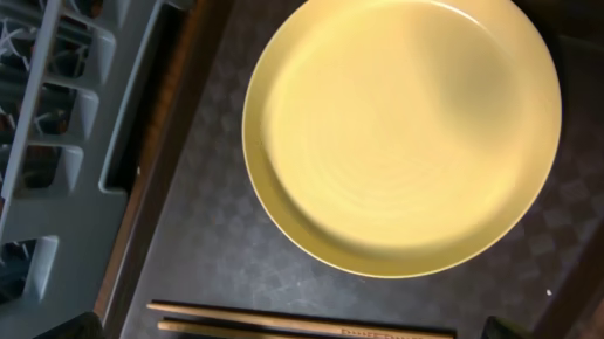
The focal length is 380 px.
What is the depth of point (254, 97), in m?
0.257
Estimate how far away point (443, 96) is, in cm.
23.2
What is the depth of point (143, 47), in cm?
26.4
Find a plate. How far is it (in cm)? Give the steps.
Position in the image: (402, 129)
Endpoints: (242, 139), (558, 139)
Apparent size = 558 - 242 = 316 px
True size ≈ 18.7 cm
Distance = focal length * true size / apparent size = 380 * 18.7 / 316 = 22.5 cm
